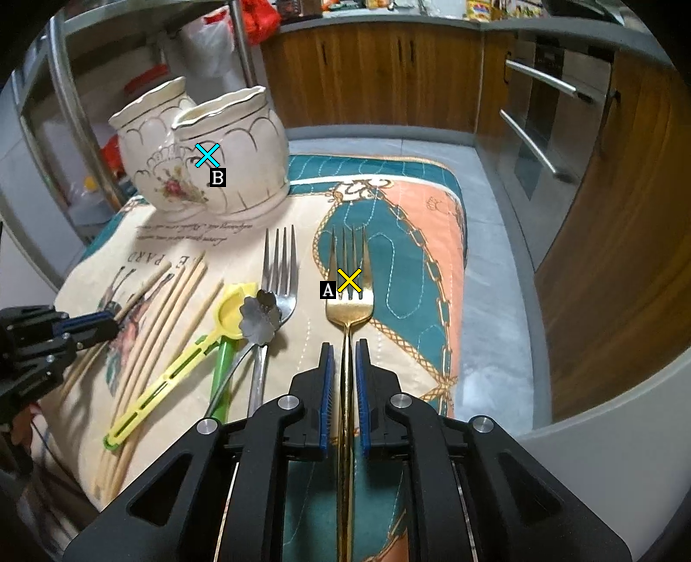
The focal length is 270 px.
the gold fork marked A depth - 15 centimetres.
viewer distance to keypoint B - 15 centimetres.
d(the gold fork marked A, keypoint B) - 13 centimetres.
